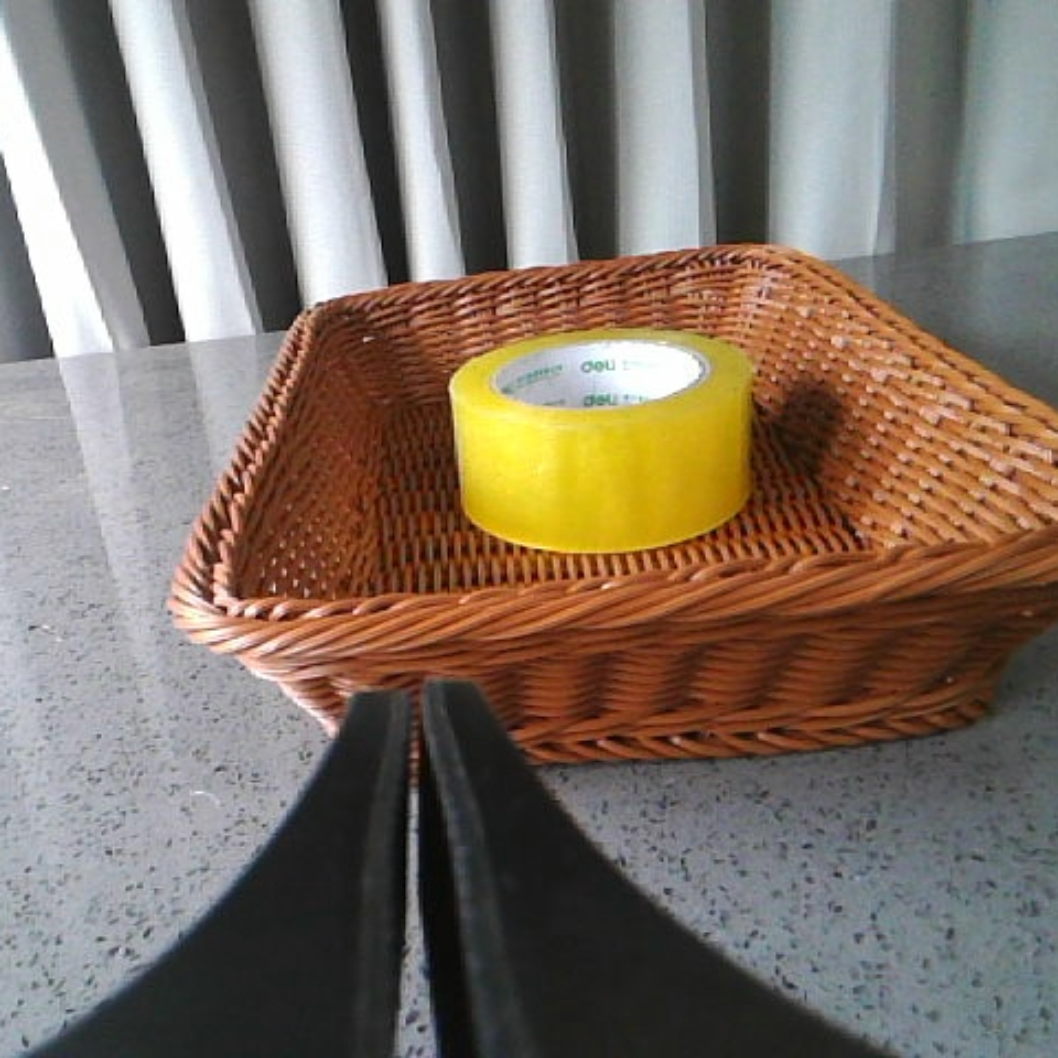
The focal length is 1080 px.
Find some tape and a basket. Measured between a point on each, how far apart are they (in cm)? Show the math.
Tape: pixel (600, 439), depth ~ 36.6 cm
Basket: pixel (929, 516), depth ~ 34.0 cm
Difference in the image plane ~ 10.2 cm
Depth difference = 36.6 - 34.0 = 2.6 cm
Total distance = sqrt(difference in the image plane**2 + depth difference**2) = sqrt(10.2**2 + 2.6**2) = 10.5 cm
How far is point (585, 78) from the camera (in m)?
0.73
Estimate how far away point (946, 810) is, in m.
0.27
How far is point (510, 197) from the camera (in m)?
0.76
